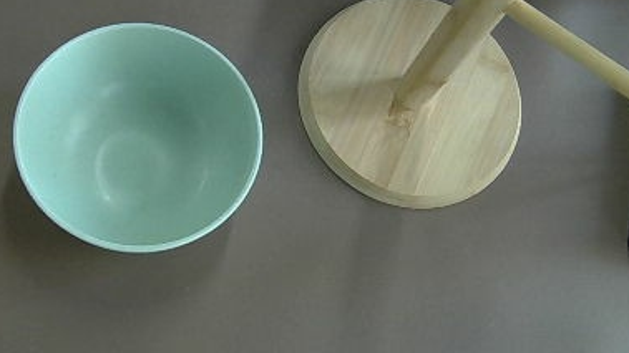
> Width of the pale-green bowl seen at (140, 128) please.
5.2 in
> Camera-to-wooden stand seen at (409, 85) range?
18.7 in
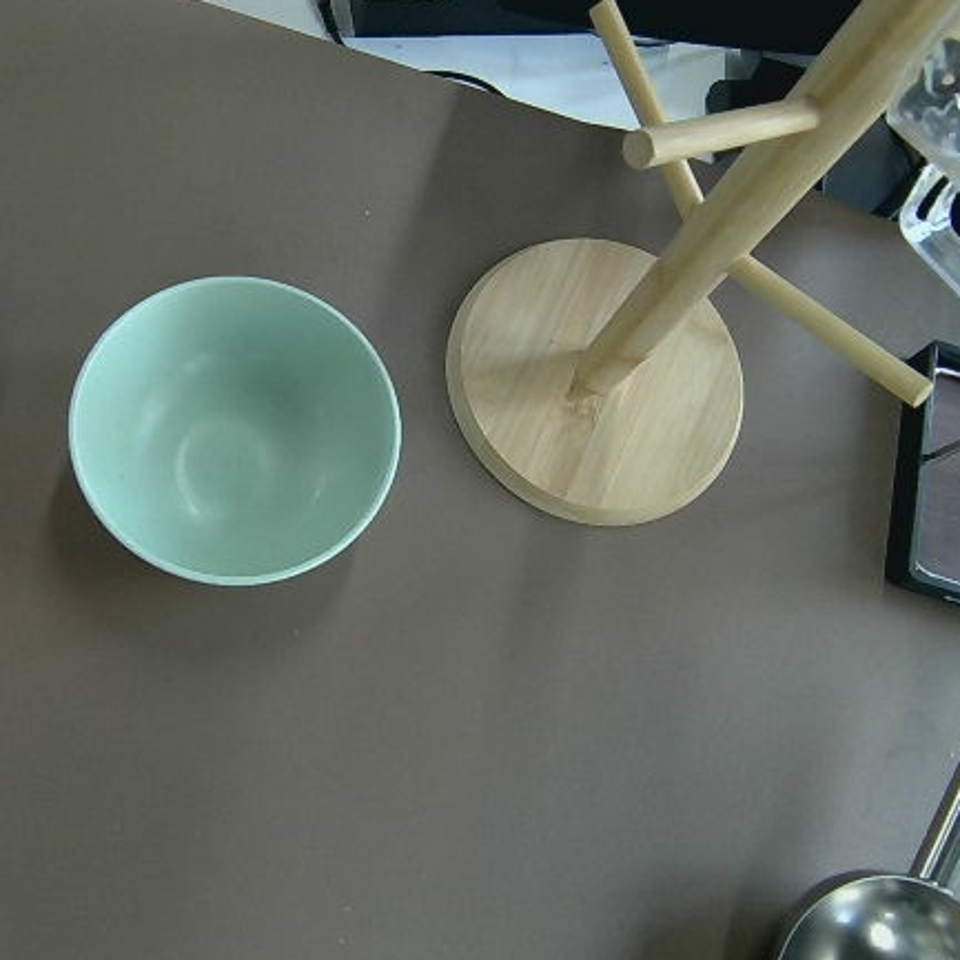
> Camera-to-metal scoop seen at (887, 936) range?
16.6 in
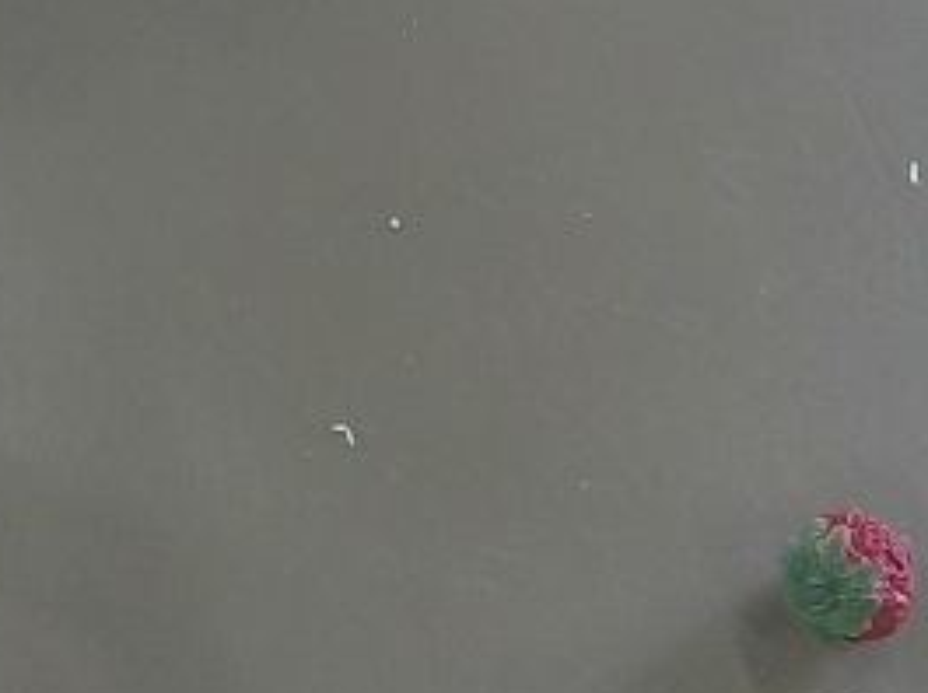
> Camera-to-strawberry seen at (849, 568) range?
14.9 in
